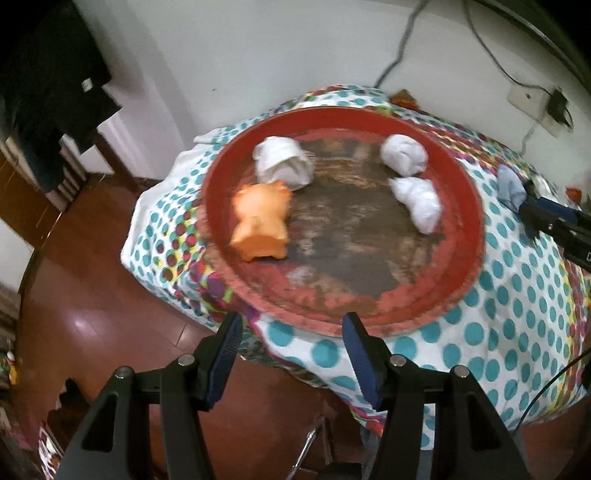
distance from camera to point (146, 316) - 816 millimetres
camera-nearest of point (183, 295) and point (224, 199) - point (224, 199)
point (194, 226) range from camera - 385 millimetres
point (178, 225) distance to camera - 389 millimetres
